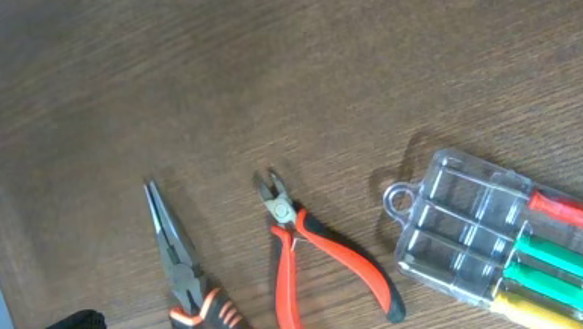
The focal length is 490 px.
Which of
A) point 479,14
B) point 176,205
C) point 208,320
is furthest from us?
point 176,205

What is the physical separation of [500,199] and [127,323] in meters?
0.241

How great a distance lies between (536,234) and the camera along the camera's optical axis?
0.809 feet

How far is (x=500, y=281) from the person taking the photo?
0.247m

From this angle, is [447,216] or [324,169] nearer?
[447,216]

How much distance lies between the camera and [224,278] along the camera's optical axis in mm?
306

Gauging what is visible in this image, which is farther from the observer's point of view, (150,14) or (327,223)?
(150,14)

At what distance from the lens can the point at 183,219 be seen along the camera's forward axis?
0.313 meters

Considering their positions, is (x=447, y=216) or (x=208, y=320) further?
(x=208, y=320)

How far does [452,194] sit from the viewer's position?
262mm

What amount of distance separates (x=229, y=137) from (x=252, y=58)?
0.162ft

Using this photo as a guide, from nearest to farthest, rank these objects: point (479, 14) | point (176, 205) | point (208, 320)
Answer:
point (479, 14), point (208, 320), point (176, 205)

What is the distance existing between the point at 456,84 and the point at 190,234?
0.183 metres

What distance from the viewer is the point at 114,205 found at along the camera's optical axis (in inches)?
12.89

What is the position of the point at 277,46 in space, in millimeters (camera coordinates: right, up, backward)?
(-7, 70, -294)

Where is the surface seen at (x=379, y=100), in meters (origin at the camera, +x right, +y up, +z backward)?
(0.050, 0.036, -0.277)

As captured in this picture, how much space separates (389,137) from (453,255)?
0.243 feet

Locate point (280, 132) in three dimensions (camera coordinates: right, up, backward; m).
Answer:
(-0.006, 0.019, -0.294)

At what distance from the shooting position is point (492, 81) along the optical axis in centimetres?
25.8

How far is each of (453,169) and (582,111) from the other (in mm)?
74

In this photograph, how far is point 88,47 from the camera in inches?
13.06

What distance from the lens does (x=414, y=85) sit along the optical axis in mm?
271

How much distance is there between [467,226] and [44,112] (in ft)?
0.915
